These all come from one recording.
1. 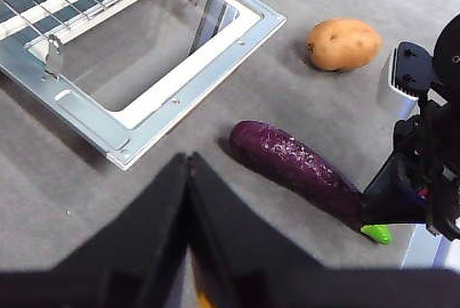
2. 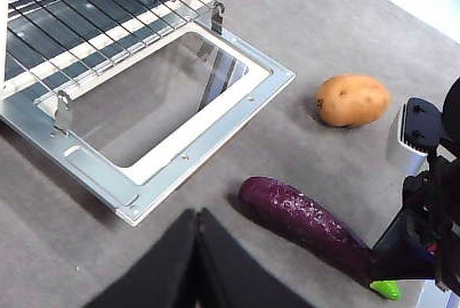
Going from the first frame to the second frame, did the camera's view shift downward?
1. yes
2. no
2
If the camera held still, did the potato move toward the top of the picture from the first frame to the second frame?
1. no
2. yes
1
